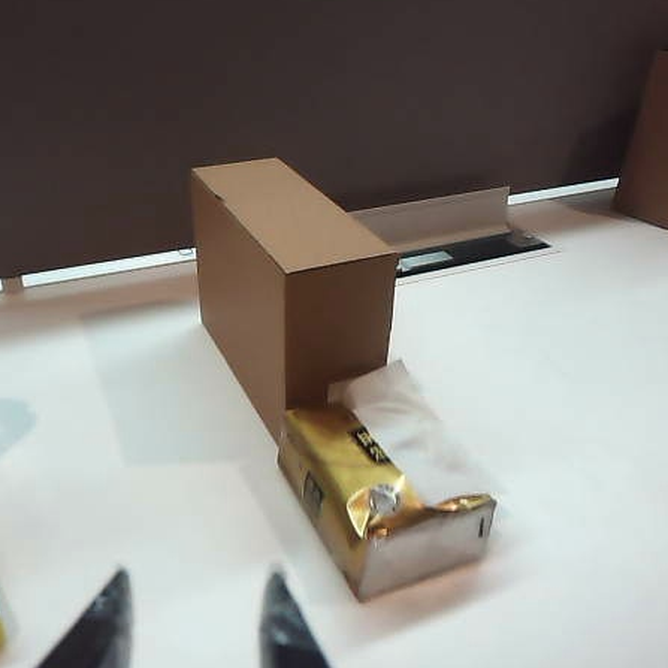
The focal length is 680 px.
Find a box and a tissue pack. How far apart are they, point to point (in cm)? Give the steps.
Box: at (296, 278), depth ≈ 47.2 cm
Tissue pack: at (389, 540), depth ≈ 42.4 cm
Offset in the image plane ≈ 17.6 cm
Depth offset = 47.2 − 42.4 = 4.8 cm
Distance = √(offset in the image plane² + depth offset²) = √(17.6² + 4.8²) = 18.2 cm
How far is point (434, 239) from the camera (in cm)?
95.2
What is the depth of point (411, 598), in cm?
44.6
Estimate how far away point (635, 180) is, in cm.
101.9
